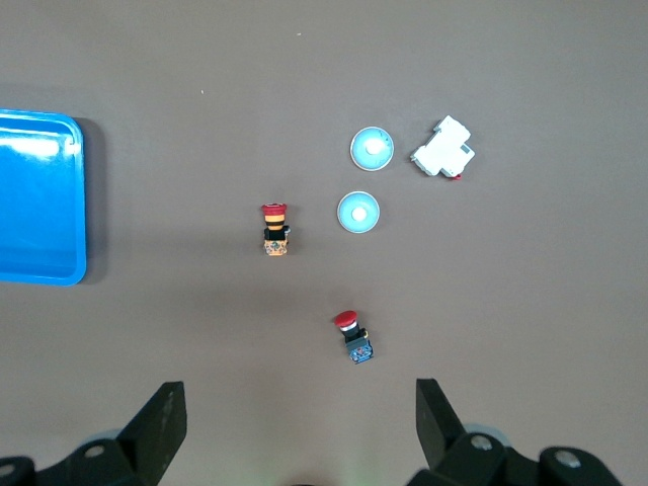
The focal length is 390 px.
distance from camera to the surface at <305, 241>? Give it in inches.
24.4 in from the camera.
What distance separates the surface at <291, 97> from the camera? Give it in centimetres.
58.4 cm.
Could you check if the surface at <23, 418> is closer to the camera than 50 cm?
Nope.
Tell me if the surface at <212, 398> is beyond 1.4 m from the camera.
Nope.
